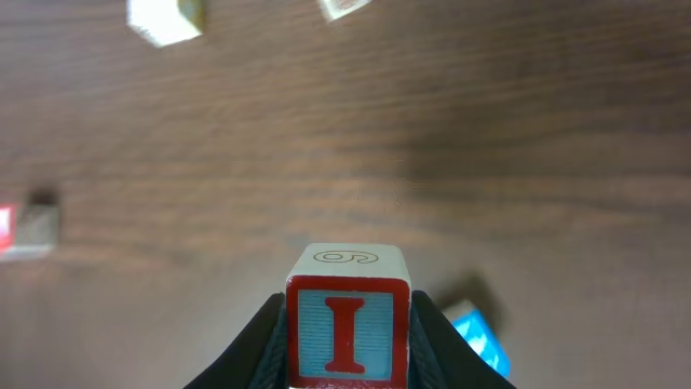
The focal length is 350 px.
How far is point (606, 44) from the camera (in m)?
0.197
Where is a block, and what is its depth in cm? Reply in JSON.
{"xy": [349, 279], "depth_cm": 7.9}
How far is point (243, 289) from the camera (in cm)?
22.0
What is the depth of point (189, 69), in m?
0.248
